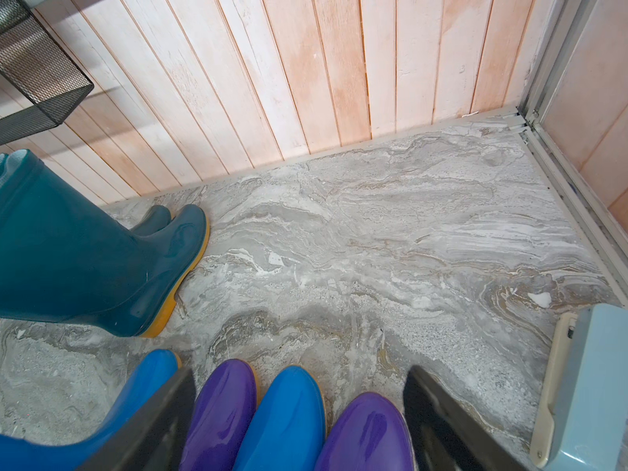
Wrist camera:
**Tell me how far into the scene the point at (x=152, y=336) sits, measured from the camera.**
44.1 cm.

**what is distance of the point at (x=607, y=291) to the camera**
31.4 cm.

**From this vantage point, how far off is the point at (x=235, y=128)?**
54.6 cm.

